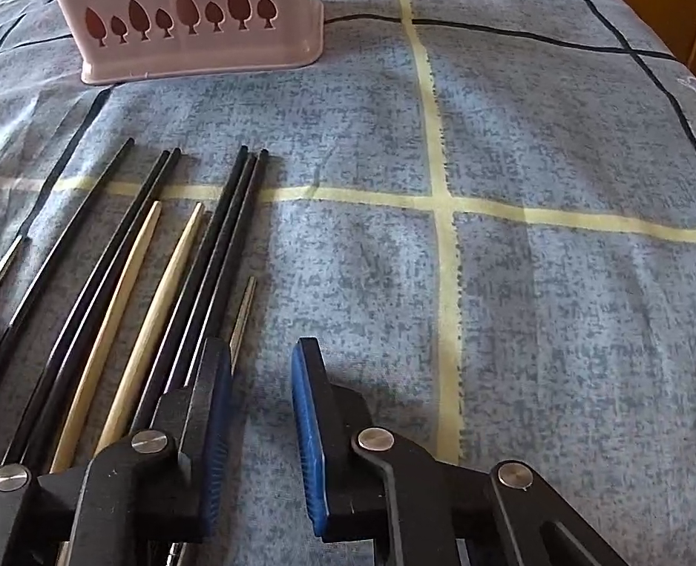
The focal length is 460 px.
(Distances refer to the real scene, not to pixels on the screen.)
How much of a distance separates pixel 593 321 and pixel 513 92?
0.12m

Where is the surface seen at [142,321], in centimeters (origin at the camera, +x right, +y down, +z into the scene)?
(-6.6, 1.3, 13.8)

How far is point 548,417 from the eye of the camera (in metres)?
0.12

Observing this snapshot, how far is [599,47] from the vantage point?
0.800 feet

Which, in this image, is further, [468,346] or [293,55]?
[293,55]

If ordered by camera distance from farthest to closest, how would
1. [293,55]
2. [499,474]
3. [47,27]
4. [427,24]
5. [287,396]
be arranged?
[47,27] > [427,24] > [293,55] > [287,396] > [499,474]

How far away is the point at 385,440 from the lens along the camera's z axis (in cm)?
8.4

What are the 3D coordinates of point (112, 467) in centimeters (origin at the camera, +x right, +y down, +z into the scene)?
(-3.9, 3.3, 6.7)

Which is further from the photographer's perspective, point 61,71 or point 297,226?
point 61,71

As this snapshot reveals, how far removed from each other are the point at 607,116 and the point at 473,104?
0.08 metres

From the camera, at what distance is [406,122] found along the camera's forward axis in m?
0.19

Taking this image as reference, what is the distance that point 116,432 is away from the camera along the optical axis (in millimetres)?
116

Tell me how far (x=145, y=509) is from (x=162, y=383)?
0.07 m

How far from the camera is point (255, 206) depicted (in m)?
0.16

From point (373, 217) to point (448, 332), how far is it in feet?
0.16

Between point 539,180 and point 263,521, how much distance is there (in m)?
0.16

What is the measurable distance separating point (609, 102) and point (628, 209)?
0.268 feet

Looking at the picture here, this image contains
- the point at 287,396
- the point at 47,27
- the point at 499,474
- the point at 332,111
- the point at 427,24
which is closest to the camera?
the point at 499,474

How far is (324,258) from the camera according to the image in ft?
0.50

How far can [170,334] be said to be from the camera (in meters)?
0.14

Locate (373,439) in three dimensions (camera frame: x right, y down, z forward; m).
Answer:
(0.006, 0.030, 0.084)

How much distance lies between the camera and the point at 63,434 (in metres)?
0.11

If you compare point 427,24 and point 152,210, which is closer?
point 152,210
